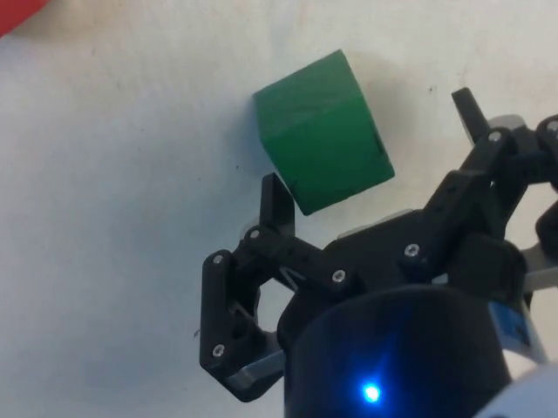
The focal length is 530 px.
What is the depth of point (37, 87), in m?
0.260
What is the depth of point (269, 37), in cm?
25.5
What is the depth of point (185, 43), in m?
0.254
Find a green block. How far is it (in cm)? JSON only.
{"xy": [321, 131], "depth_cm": 23.5}
